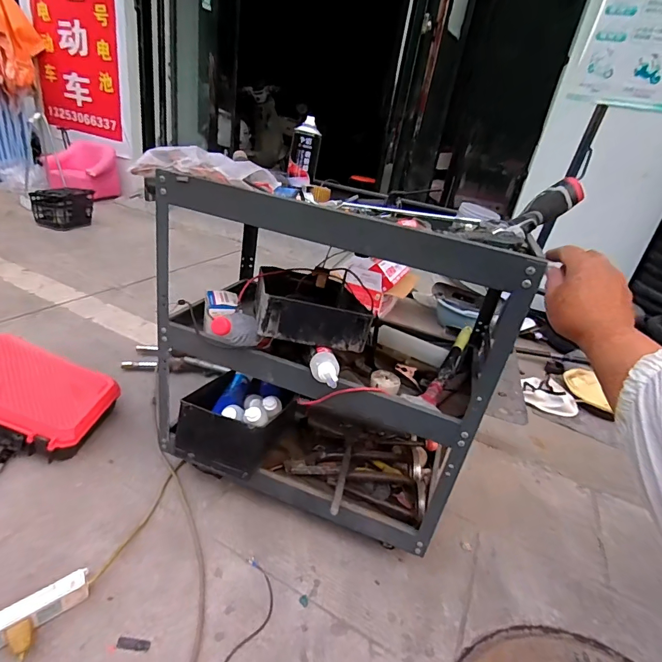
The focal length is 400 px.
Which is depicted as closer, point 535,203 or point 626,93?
point 535,203

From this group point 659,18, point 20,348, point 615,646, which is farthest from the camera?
point 659,18

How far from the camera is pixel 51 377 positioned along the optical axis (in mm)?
1023

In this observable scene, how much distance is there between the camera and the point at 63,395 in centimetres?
100.5

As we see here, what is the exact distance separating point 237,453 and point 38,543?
0.439 metres

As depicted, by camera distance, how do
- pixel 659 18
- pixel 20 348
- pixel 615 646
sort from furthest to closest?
pixel 659 18 → pixel 20 348 → pixel 615 646

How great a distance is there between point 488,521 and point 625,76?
1.998 meters

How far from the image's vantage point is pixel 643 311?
186.7cm

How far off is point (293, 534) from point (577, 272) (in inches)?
31.54

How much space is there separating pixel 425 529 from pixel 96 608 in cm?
62.6

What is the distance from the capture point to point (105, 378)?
1.082 metres

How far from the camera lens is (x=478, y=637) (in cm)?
77.2

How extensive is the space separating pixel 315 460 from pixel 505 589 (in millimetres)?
495

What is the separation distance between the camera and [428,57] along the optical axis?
1899 millimetres

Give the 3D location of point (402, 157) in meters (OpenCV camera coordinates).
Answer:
(0.356, -0.868, 2.006)

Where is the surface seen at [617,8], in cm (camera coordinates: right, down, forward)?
(123.9, -139.3, 173.2)

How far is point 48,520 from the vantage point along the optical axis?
86.4 cm

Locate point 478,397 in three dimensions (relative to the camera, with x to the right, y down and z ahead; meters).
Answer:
(0.244, 0.110, 0.665)

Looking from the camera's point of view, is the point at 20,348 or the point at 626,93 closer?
the point at 20,348

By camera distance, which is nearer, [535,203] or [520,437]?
[535,203]

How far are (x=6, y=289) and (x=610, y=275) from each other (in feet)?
6.762

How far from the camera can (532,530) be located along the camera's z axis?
39.49 inches

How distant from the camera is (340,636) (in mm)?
741
